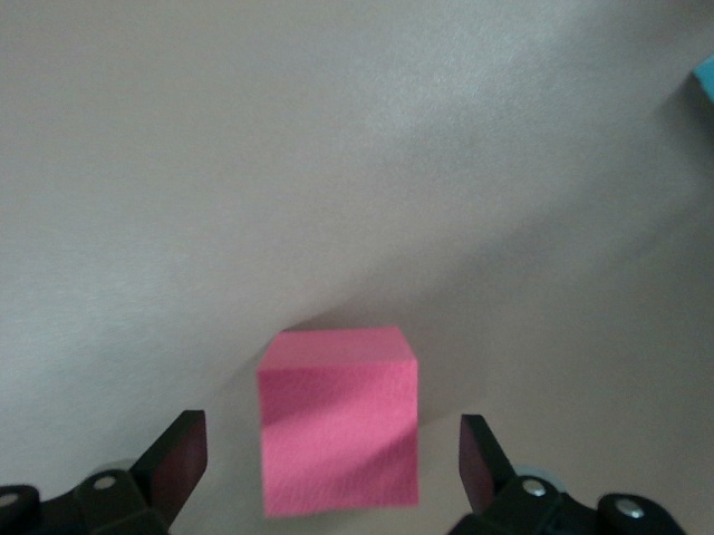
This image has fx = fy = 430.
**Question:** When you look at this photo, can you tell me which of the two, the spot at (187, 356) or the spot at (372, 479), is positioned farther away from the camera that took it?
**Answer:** spot at (187, 356)

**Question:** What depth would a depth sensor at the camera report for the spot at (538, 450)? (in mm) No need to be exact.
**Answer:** 235

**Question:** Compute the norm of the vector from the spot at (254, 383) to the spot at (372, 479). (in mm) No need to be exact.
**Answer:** 84

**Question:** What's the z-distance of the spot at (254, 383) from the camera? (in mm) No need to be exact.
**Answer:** 222

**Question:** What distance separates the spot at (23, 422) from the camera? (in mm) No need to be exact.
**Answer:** 217

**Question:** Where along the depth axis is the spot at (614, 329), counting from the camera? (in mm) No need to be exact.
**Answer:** 230

